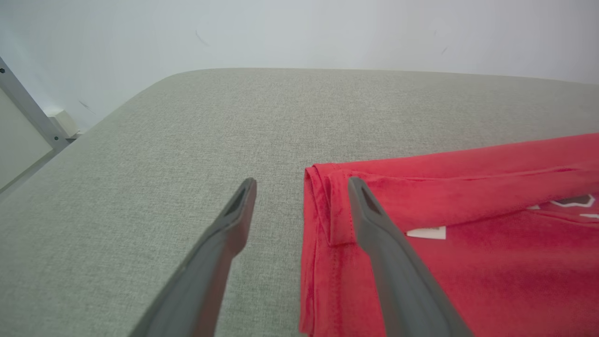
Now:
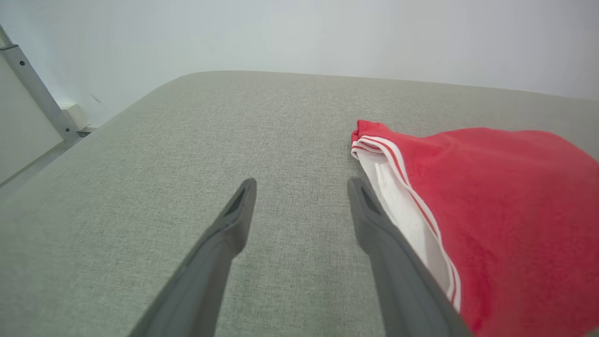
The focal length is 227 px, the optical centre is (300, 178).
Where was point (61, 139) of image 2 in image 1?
[50, 148]
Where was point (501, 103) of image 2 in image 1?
[518, 93]
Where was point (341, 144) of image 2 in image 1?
[344, 150]
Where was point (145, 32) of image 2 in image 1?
[128, 31]
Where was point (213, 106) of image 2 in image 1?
[199, 110]
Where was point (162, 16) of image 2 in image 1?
[145, 12]
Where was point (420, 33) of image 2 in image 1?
[422, 19]
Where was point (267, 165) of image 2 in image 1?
[259, 180]
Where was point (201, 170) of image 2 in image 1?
[184, 189]
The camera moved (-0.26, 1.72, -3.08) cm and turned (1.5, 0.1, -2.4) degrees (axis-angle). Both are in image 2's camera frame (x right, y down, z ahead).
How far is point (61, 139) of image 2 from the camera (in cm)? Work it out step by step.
Same point in image 1: (50, 148)
Lens distortion: too large to triangulate
Estimated depth ≈ 70.1 cm
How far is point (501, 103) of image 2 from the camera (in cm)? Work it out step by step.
Same point in image 1: (518, 93)
Lens distortion: too large to triangulate
Estimated depth ≈ 32.7 cm
